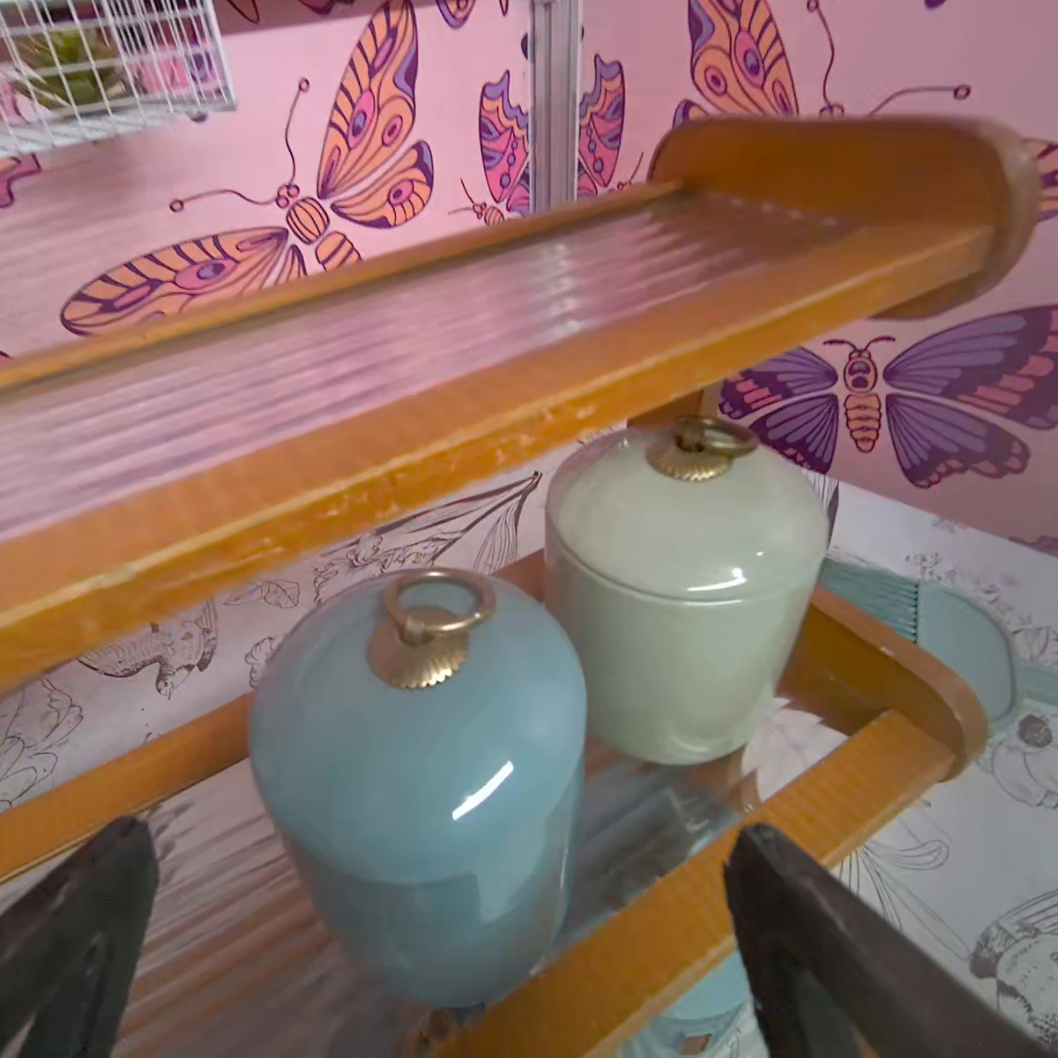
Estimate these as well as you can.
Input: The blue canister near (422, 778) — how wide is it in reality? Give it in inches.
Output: I'd say 2.7 in.
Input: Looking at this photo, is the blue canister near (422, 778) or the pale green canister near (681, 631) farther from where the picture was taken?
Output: The pale green canister is the more distant one.
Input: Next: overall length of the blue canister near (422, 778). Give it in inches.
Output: Roughly 3.8 in.
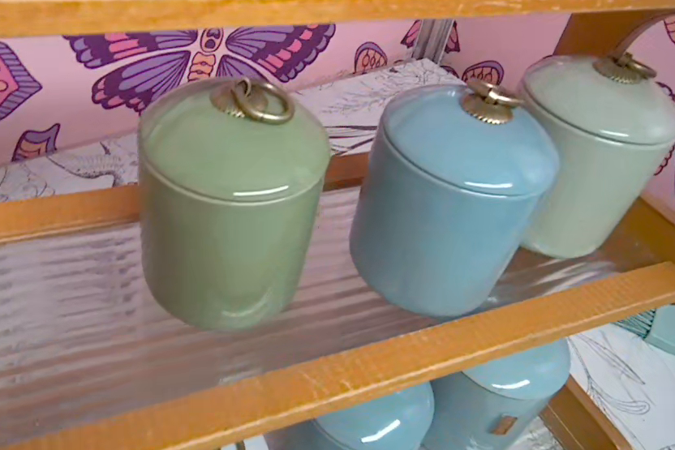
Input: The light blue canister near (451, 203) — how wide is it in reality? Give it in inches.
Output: I'd say 2.7 in.
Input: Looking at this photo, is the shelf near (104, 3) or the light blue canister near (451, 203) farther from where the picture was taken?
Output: The light blue canister is the more distant one.
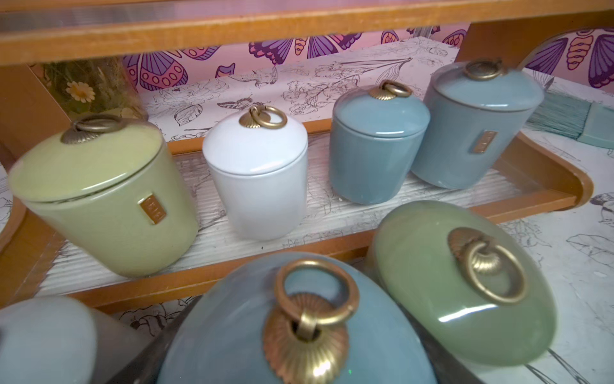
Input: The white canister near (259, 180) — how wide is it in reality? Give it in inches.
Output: I'd say 2.6 in.
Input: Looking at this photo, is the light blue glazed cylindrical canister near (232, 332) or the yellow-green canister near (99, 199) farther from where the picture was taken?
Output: The yellow-green canister is the more distant one.
